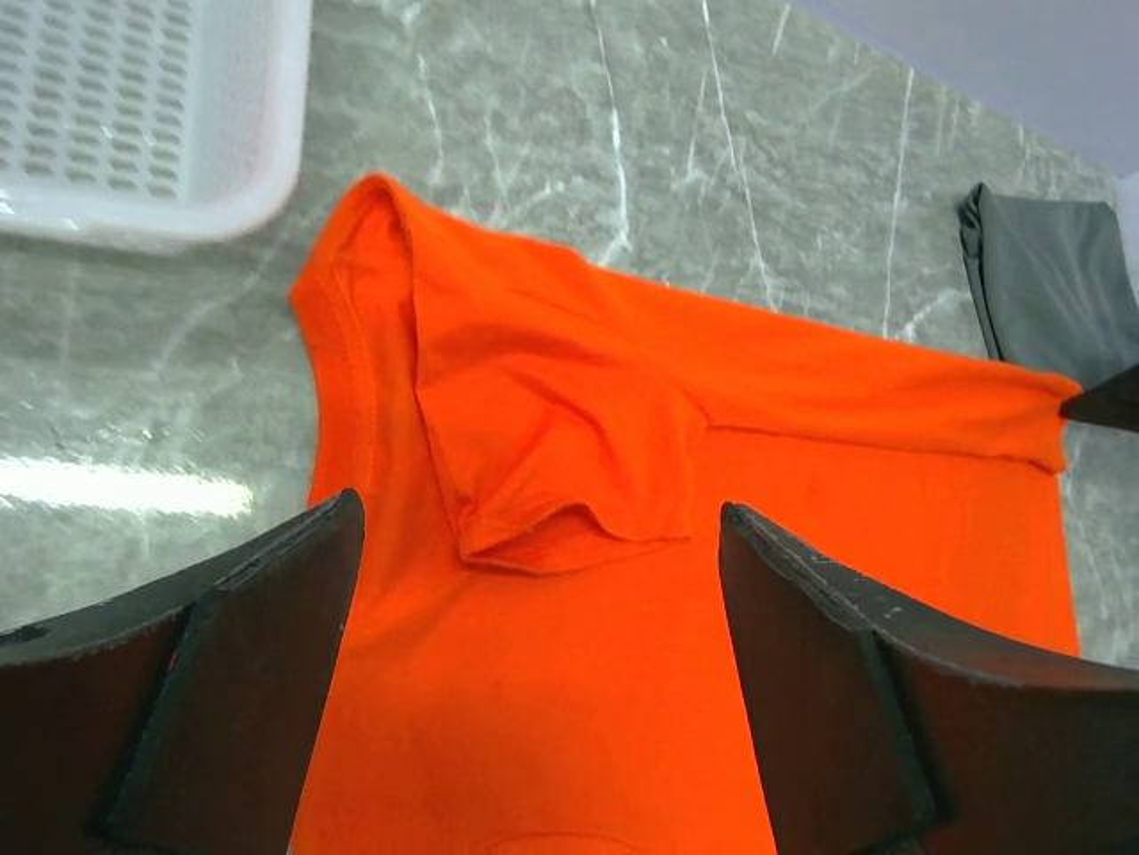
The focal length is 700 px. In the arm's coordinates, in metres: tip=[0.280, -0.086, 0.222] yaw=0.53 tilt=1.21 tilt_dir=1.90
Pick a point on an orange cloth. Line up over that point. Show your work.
Orange cloth: at (543, 419)
Spot straight below the gripper: (354, 577)
Gap right in the image: about 0.090 m
Gap up in the image: about 0.089 m
Image right, in the arm's axes = (cos(yaw), sin(yaw)) = (cos(0.53), sin(0.53)) = (0.863, 0.506)
Image up, in the arm's axes = (-sin(yaw), cos(yaw)) = (-0.506, 0.863)
Move = gap right * image right + gap up * image up = 0.090 * (0.863, 0.506) + 0.089 * (-0.506, 0.863) = (0.033, 0.122) m
Goal = tip + move = (0.280, -0.086) + (0.033, 0.122) = (0.313, 0.036) m
Distance to move = sqrt(0.033^2 + 0.122^2) = 0.126 m
Lined up already (within 0.02 m)? 0.126 >= 0.02, so no
